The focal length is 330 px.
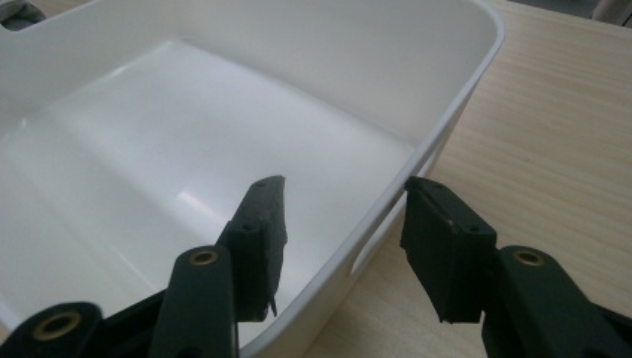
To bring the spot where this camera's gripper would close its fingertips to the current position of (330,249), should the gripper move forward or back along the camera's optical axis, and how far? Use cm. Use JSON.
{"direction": "forward", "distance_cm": 6.9}

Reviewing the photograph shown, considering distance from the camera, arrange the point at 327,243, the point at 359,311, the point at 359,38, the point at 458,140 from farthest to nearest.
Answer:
1. the point at 458,140
2. the point at 359,38
3. the point at 327,243
4. the point at 359,311

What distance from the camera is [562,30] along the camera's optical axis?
31.8cm

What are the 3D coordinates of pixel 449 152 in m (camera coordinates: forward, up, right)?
(0.223, 0.018, 0.092)

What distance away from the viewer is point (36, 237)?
0.182m

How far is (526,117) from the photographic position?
0.245 meters

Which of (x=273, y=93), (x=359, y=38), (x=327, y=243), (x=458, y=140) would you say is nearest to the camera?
(x=327, y=243)

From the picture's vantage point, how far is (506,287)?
6.2cm

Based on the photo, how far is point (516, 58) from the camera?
0.290 metres

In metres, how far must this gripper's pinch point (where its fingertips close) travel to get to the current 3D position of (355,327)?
0.080

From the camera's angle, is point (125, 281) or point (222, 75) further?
point (222, 75)

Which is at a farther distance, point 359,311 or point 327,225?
point 327,225

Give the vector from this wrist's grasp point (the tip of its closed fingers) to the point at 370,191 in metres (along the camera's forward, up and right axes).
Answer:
(0.090, -0.001, 0.025)

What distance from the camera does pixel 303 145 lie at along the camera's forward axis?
22.4cm

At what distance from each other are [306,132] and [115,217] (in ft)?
0.431

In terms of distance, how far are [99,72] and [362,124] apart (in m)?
0.216

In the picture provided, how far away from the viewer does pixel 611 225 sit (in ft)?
0.623

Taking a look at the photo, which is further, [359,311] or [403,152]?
[403,152]

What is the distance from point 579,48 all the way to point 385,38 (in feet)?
0.743

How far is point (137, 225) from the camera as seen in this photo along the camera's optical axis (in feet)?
0.614

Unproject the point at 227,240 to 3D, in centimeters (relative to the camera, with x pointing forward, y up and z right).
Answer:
(7.1, -1.4, -1.9)

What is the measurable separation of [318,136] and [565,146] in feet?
0.574

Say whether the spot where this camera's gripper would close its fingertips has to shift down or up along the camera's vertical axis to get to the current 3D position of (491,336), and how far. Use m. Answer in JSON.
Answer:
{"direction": "down", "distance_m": 0.027}

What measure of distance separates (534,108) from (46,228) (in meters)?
0.343

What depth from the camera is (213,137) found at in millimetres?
228

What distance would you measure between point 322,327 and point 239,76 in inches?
7.97

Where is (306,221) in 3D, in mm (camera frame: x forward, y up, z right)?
(192, -25, -5)
